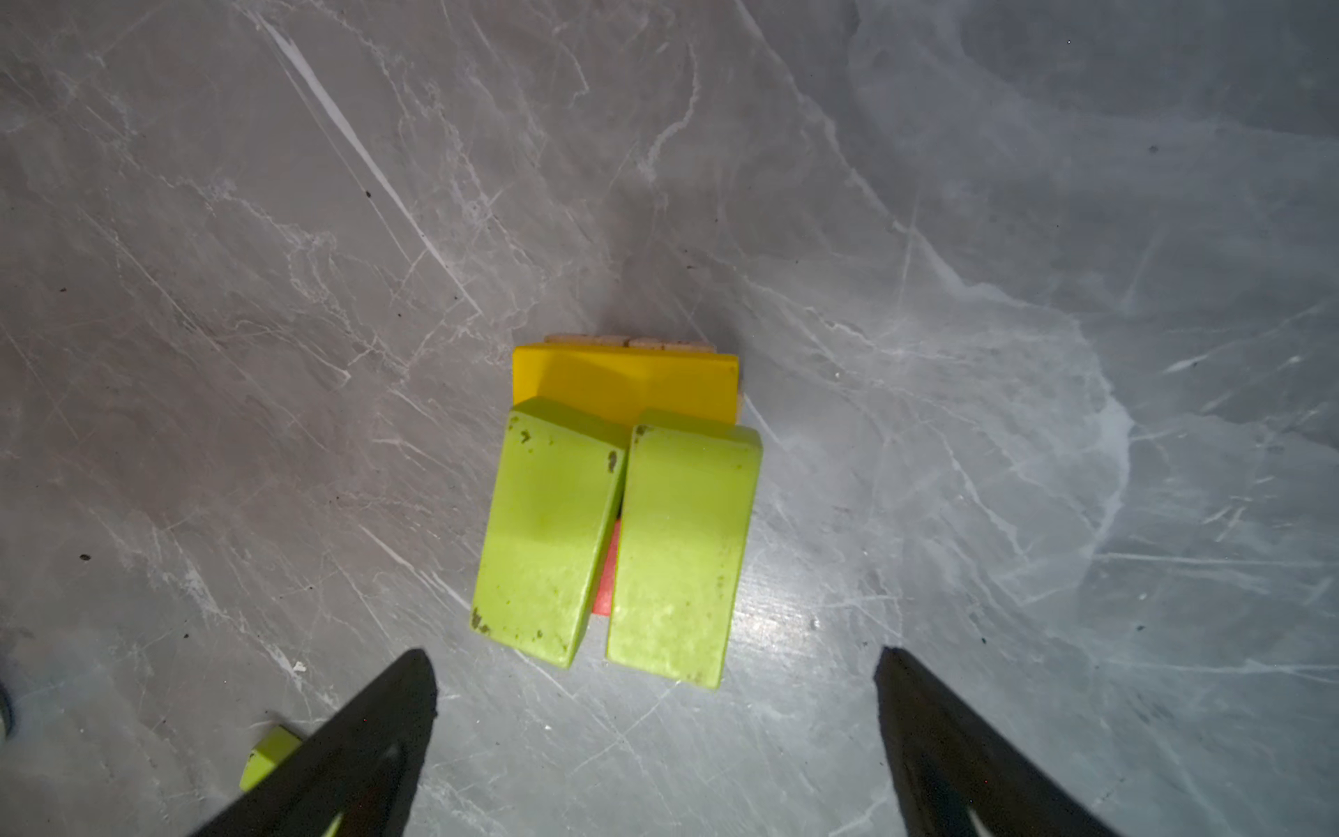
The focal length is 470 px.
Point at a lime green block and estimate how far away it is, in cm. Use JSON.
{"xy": [694, 460], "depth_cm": 10.7}
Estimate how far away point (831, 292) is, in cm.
16.4
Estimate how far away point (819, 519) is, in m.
0.180
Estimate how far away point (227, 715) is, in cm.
26.2
